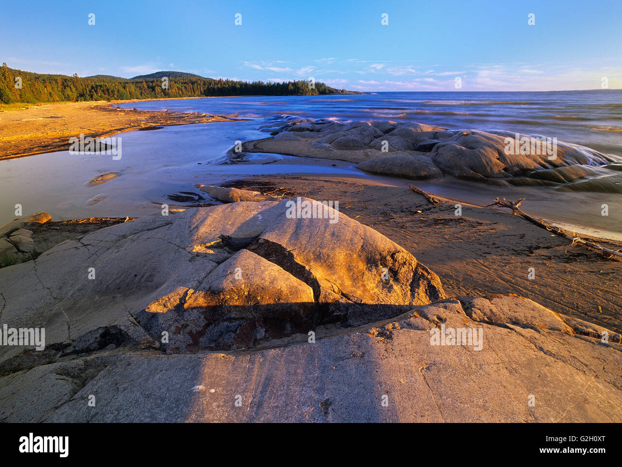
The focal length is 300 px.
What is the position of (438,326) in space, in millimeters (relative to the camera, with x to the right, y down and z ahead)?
(1227, 897, 2853)

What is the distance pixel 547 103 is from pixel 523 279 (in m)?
61.4

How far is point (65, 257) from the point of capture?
14.6 feet

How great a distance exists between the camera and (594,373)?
2.39 metres

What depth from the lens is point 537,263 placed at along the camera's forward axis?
5.19 meters

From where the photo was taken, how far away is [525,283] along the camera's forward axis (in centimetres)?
463

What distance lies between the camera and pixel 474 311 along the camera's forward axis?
314 centimetres

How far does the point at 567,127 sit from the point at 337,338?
29485mm

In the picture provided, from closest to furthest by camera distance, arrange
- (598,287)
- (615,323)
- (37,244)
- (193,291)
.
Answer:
(193,291), (615,323), (598,287), (37,244)

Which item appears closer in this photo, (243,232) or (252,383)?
(252,383)

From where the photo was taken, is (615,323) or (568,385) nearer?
(568,385)

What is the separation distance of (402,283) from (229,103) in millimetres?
72880

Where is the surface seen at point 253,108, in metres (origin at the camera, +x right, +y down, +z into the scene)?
(-9.87, -21.50, 51.07)

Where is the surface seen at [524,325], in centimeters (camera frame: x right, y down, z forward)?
(214, 93, 296)

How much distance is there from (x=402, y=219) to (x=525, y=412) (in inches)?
218

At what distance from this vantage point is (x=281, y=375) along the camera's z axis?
7.49ft

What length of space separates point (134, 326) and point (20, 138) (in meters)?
24.5

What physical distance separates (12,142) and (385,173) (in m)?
22.3

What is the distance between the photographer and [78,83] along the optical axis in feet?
251

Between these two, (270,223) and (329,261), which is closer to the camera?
(329,261)

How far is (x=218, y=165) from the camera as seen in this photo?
13720mm

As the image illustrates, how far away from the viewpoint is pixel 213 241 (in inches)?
164

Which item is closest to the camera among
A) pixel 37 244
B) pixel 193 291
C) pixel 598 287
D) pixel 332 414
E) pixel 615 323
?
pixel 332 414
